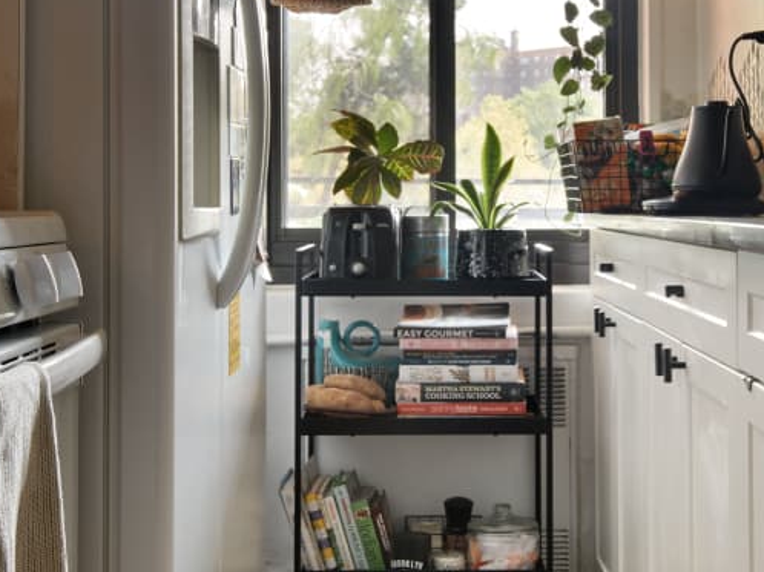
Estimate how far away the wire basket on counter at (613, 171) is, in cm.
250.8
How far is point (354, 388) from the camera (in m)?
2.605
